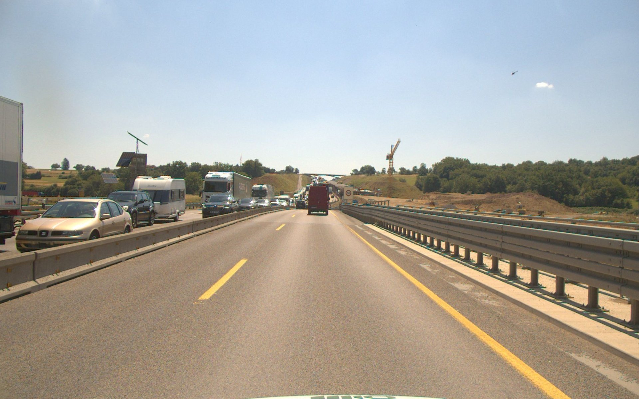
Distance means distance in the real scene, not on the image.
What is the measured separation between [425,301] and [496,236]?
3.36 metres

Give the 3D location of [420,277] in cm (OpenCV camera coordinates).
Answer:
(191, 155, 1076)

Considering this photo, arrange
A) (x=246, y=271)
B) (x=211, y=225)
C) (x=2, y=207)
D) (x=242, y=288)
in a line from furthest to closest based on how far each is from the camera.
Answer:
(x=211, y=225)
(x=2, y=207)
(x=246, y=271)
(x=242, y=288)

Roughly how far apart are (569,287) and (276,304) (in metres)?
5.14

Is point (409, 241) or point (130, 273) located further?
point (409, 241)

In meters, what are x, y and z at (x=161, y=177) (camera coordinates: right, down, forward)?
(-10.20, -1.15, 33.50)

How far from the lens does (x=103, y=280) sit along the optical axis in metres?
9.85

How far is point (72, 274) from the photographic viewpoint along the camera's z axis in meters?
9.79

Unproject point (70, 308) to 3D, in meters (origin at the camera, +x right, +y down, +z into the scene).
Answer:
(-3.46, 1.46, 7.31)

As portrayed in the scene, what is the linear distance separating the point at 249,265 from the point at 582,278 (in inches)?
278

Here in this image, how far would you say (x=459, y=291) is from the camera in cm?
913

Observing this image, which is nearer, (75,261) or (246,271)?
(75,261)

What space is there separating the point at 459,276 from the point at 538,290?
226 centimetres

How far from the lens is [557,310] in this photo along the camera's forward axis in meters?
7.29

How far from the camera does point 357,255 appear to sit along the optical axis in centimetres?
1480

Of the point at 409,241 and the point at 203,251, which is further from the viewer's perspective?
the point at 409,241

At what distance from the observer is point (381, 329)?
6.40 m

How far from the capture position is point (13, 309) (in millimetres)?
7335

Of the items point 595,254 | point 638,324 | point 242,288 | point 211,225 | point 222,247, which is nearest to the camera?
point 638,324

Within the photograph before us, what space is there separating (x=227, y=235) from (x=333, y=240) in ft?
14.1

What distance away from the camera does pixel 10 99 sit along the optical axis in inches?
568

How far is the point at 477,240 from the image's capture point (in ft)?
40.3

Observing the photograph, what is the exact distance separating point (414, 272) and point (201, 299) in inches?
197
